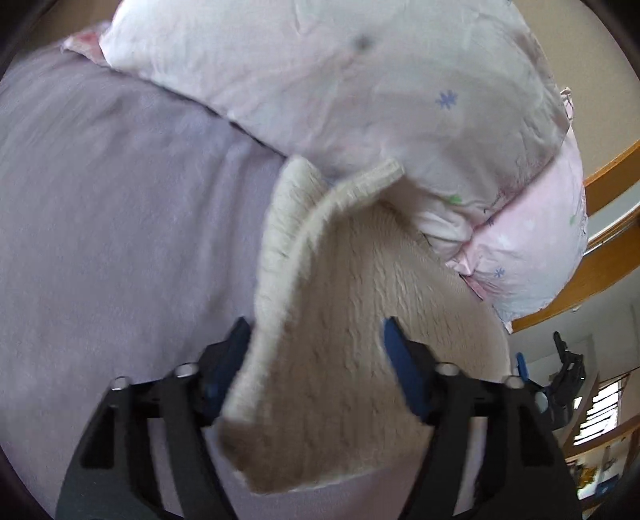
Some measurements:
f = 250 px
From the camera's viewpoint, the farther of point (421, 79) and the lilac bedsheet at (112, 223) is point (421, 79).
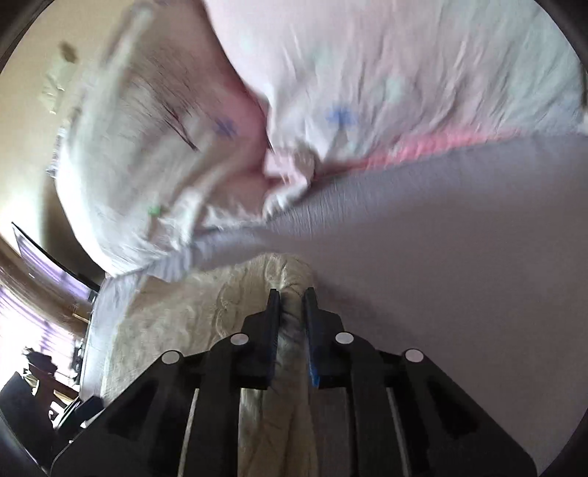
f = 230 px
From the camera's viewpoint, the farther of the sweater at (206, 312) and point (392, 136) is point (392, 136).
